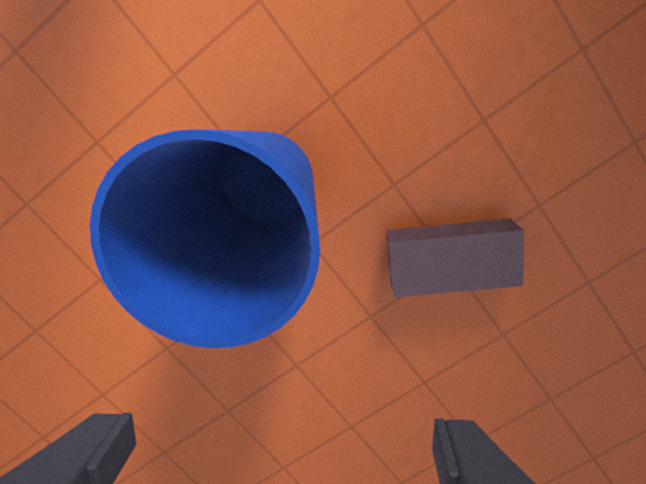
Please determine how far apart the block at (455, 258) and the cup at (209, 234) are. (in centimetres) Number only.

12.6

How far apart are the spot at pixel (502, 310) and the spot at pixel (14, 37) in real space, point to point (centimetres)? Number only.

30.3

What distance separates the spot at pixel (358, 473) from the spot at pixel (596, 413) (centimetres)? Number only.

16.1

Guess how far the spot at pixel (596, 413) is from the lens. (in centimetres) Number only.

29.8

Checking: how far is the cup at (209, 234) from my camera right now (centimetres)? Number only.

22.8

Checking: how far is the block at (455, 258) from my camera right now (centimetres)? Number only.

24.7

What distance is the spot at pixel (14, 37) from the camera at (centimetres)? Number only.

24.8

